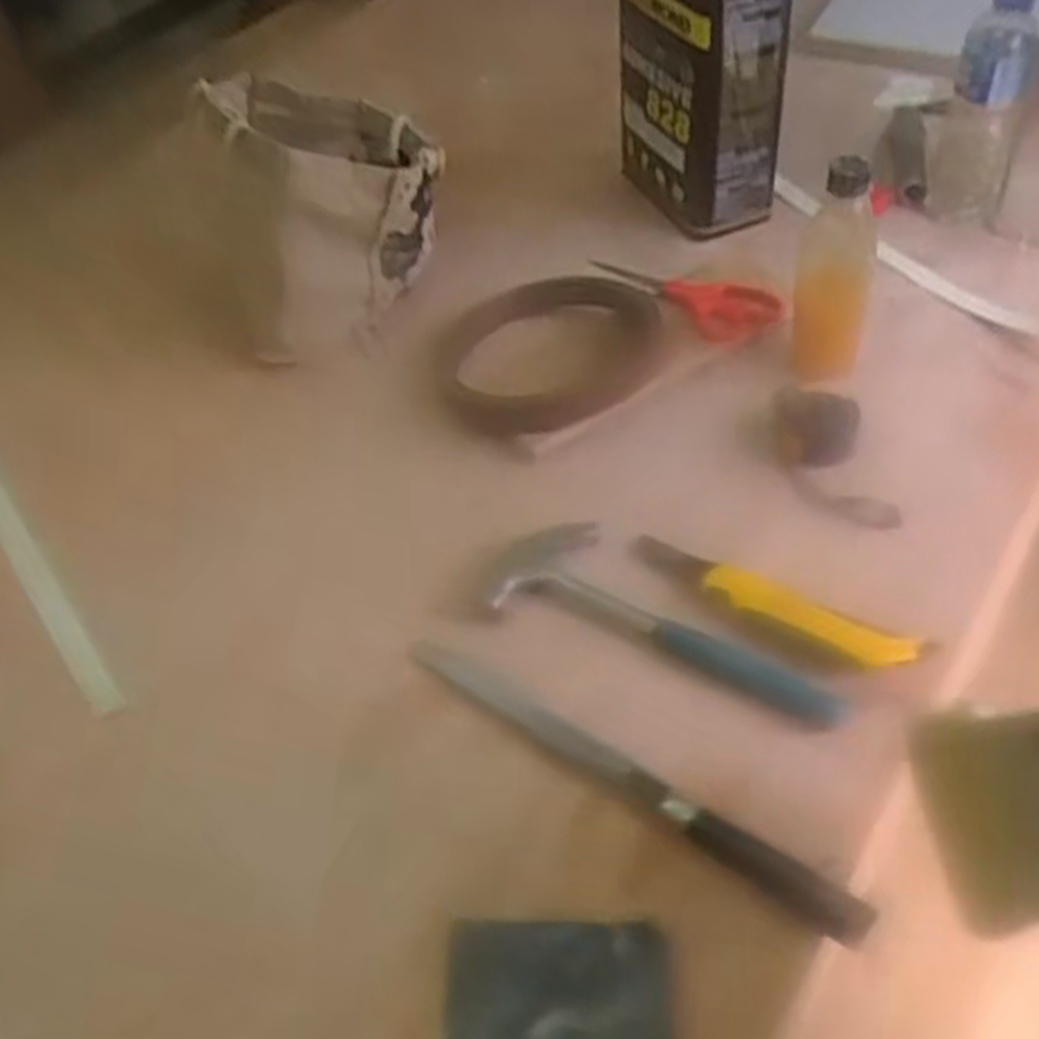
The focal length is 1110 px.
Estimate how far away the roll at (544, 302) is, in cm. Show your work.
Edge pixels: (442, 396), (660, 308)
Real size ≈ 19.4 cm
Size in the image = √((660 − 442)² + (396 − 308)²) = 235 px
Depth = focal length × real size ÷ size in the image = 1110 × 19.4 ÷ 235 = 91.6 cm
